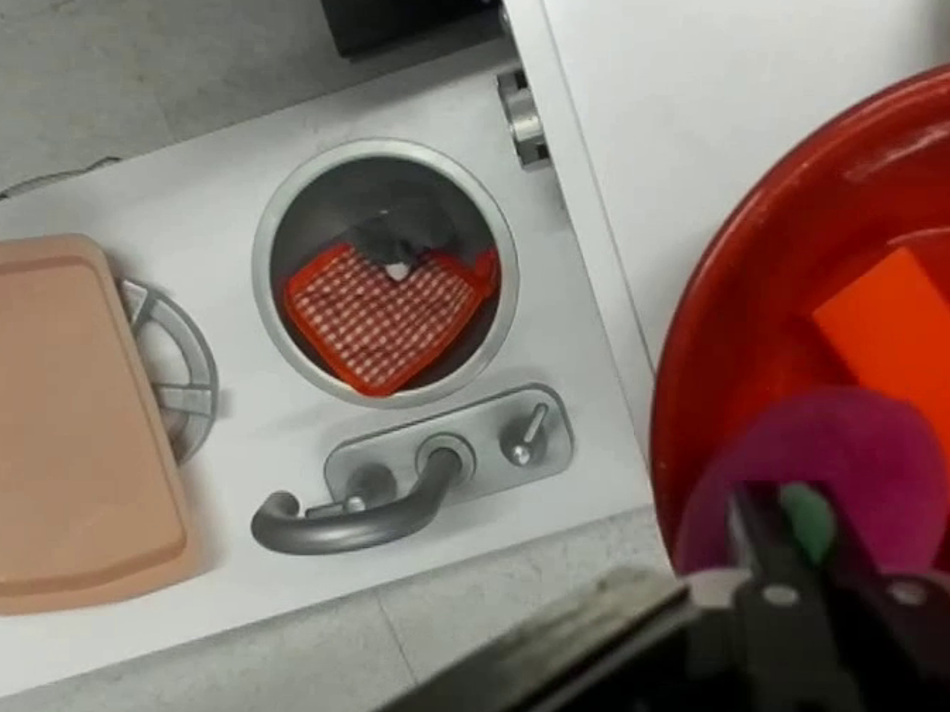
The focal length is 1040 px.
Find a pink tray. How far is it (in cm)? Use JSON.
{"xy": [34, 425], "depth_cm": 63.0}
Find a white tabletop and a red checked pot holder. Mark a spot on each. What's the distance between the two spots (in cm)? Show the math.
White tabletop: pixel (696, 81), depth ≈ 25.1 cm
Red checked pot holder: pixel (386, 312), depth ≈ 64.7 cm
Gap in the image plane ≈ 16.1 cm
Depth gap = 64.7 - 25.1 = 39.6 cm
Total distance = √(gap in the image plane² + depth gap²) = √(16.1² + 39.6²) = 42.7 cm
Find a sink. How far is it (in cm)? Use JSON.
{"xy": [316, 214], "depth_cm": 63.9}
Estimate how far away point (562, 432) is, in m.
0.64
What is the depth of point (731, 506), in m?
0.17
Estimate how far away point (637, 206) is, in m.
0.26
